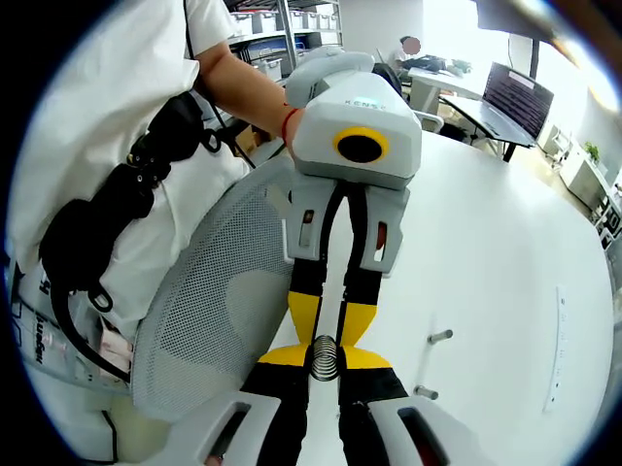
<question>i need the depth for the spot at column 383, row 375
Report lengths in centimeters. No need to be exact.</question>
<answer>7 centimeters</answer>
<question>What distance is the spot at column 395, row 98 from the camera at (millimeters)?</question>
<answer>74 millimeters</answer>
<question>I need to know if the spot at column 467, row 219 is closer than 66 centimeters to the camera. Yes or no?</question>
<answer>yes</answer>
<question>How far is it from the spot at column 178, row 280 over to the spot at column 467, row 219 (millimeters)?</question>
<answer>518 millimeters</answer>
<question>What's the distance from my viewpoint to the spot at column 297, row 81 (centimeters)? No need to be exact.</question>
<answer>8 centimeters</answer>
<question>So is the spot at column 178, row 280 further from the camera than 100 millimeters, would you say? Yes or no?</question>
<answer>yes</answer>
